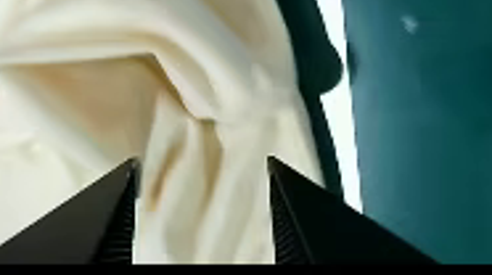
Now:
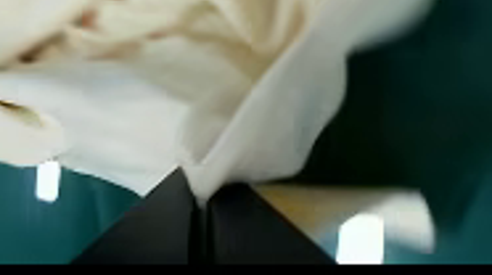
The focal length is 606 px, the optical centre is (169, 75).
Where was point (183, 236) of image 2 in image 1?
on the gripper
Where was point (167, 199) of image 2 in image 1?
on the gripper
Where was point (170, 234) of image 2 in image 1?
on the gripper
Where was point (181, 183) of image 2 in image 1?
on the gripper
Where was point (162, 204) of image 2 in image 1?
on the gripper
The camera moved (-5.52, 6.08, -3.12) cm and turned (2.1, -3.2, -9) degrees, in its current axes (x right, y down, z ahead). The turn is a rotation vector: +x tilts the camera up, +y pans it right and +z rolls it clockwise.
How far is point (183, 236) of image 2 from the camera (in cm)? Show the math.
Match in image 1: it moves with the camera, so can't triangulate
Estimated depth ≈ 11.9 cm
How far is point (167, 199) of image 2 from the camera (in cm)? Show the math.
Match in image 1: it moves with the camera, so can't triangulate
Estimated depth ≈ 13.5 cm
